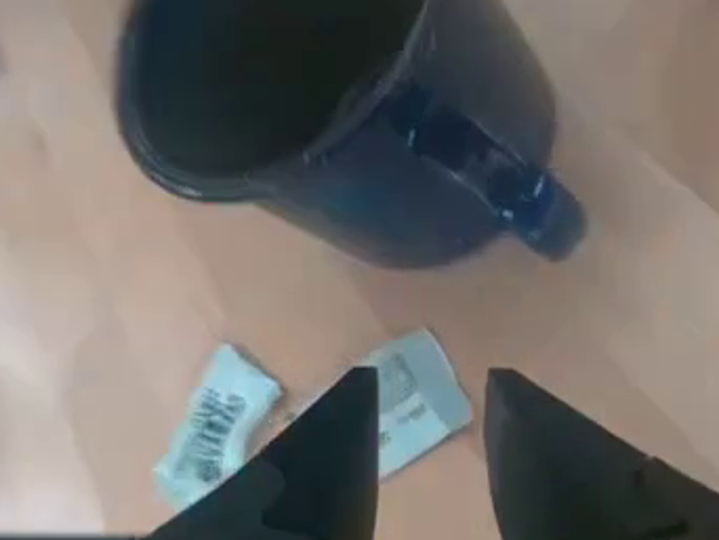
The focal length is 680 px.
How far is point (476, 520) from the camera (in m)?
0.191
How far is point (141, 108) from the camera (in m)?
0.181
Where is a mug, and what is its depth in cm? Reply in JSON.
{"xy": [404, 150], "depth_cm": 14.9}
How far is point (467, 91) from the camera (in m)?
0.154
